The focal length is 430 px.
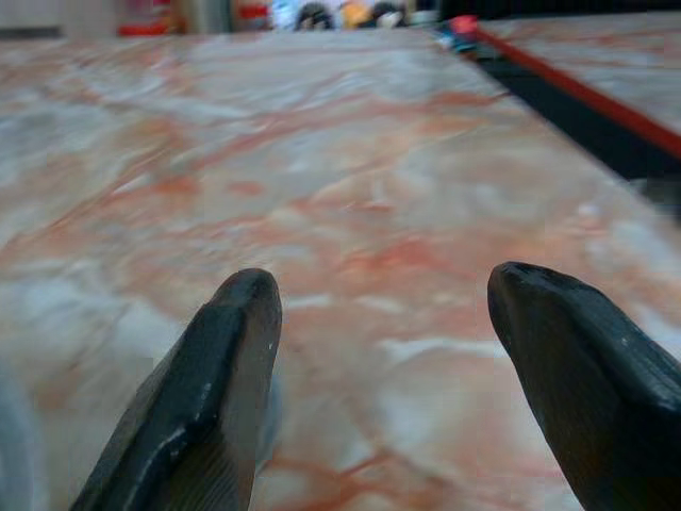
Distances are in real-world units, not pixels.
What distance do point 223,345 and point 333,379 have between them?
0.355ft

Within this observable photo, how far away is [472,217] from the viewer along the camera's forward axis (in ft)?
0.84

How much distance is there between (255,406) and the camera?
0.08 m

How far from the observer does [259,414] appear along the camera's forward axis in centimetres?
7.8

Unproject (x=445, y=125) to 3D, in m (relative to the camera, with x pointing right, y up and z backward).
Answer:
(0.089, 0.111, -0.371)

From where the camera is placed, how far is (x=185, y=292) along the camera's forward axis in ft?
0.68

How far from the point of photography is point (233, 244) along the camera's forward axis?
0.782 ft

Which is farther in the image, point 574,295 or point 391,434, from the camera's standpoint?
point 391,434

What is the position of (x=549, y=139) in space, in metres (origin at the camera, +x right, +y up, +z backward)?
(0.166, 0.091, -0.343)

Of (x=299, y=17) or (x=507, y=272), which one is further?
(x=299, y=17)

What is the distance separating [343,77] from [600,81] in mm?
273

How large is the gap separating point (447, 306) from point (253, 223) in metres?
0.12

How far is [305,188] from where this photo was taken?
0.939 ft

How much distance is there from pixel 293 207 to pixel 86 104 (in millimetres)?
306

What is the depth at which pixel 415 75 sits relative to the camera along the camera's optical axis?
48.9cm

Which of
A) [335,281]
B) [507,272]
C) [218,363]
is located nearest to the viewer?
[218,363]

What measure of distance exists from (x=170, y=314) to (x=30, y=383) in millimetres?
57

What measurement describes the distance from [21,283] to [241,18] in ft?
3.50

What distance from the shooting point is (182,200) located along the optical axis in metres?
0.28

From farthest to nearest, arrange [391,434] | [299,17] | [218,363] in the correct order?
[299,17]
[391,434]
[218,363]

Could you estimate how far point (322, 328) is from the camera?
0.620ft

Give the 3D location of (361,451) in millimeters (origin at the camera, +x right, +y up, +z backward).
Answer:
(6, -67, -145)

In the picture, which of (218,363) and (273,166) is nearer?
(218,363)
